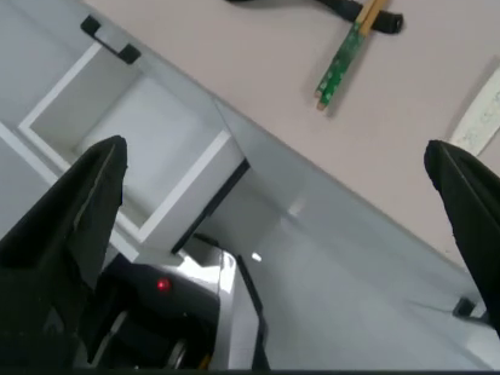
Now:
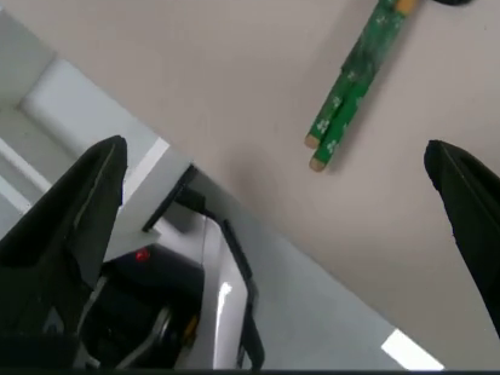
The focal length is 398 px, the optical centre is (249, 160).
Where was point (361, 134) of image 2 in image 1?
[344, 102]
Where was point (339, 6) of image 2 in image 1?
[328, 36]
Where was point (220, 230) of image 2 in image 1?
[236, 262]
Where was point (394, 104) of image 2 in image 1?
[362, 86]
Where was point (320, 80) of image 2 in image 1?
[318, 74]
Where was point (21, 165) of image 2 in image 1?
hidden
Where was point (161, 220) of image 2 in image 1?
[183, 249]
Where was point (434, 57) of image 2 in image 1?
[383, 61]
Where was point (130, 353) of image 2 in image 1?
out of view
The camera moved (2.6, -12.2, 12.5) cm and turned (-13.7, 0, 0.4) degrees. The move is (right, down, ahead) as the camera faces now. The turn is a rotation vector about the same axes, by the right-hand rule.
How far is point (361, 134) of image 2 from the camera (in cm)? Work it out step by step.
In image 1: (344, 102)
Lens distortion: small
With the camera's turn undone = (344, 102) rotated by (13.7, 0, -0.4) degrees = (350, -1)
Disparity in y = -1 − 134 = -135 px
Pixels from centre = -1 − 160 = -161 px
Depth = (focal length × move down − pixels from centre × move ahead) ÷ disparity = (398 × (-12.2) − (-161) × 12.5) ÷ (-135) = (-4855.6 − (-2012.5)) ÷ (-135) = -2843.1 ÷ (-135) = 21.1 cm
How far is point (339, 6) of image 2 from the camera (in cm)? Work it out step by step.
In image 1: (328, 36)
Lens distortion: small
With the camera's turn undone = (328, 36) rotated by (13.7, 0, -0.4) degrees = (336, -80)
Disparity in y = -80 − 6 = -86 px
Pixels from centre = -80 − 160 = -240 px
Depth = (focal length × move down − pixels from centre × move ahead) ÷ disparity = (398 × (-12.2) − (-240) × 12.5) ÷ (-86) = (-4855.6 − (-3000)) ÷ (-86) = -1855.6 ÷ (-86) = 21.6 cm
